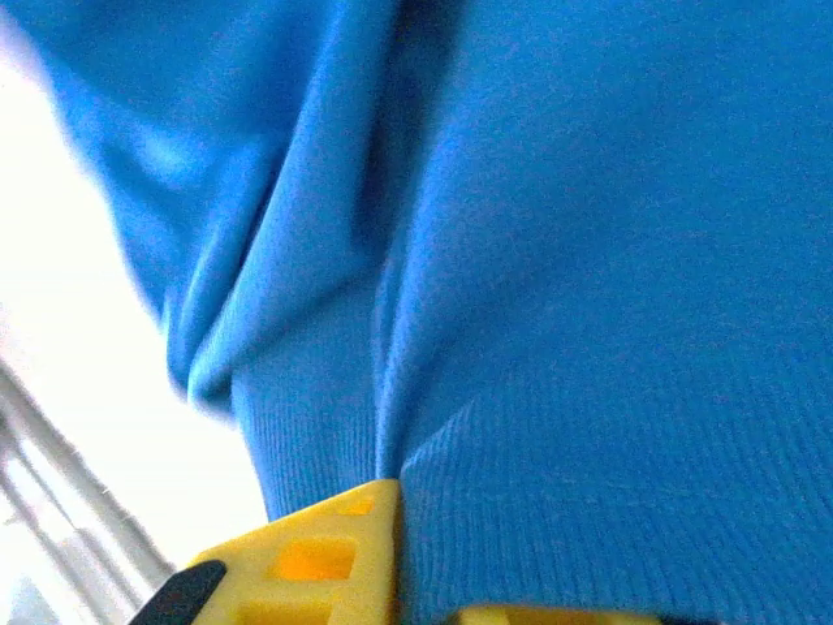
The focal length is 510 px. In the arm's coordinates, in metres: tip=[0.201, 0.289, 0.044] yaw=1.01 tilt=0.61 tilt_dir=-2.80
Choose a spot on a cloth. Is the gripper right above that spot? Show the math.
Cloth: at (586, 326)
Where the gripper would land: (488, 446)
Gap right in the picture ≈ 0.028 m
Gap up in the picture ≈ 0.034 m
Picture right, in the arm's axes = (cos(yaw), sin(yaw)) = (cos(1.01), sin(1.01)) = (0.532, 0.847)
Picture up, in the arm's axes = (-sin(yaw), cos(yaw)) = (-0.847, 0.532)
Move = gap right · picture right + gap up · picture up = 0.028 · (0.532, 0.847) + 0.034 · (-0.847, 0.532) = (-0.014, 0.042) m
Goal = tip + move = (0.201, 0.289) + (-0.014, 0.042) = (0.187, 0.331) m
Distance to move = √((-0.014)² + 0.042²) = 0.044 m
Lined up (within 0.02 m)? 0.044 ≥ 0.02, so no
